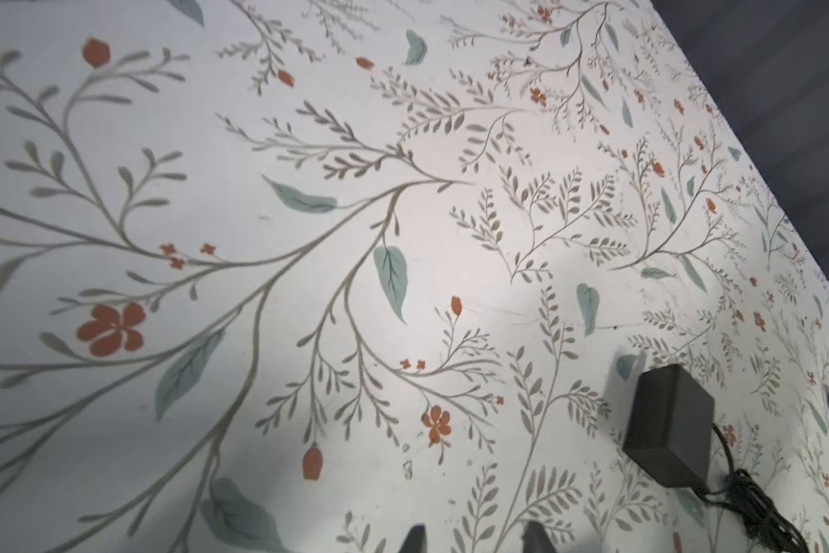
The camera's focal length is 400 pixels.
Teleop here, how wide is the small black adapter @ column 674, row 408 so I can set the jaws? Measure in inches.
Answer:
Best guess: 1.6 inches.
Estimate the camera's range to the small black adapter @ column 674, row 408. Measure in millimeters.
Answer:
Depth: 202 millimeters.
